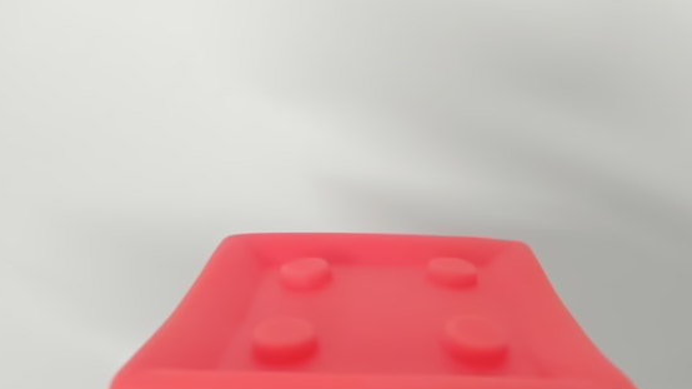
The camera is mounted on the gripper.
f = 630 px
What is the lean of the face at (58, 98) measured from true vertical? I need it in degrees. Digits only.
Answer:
90
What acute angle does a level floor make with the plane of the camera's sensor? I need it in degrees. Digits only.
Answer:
13
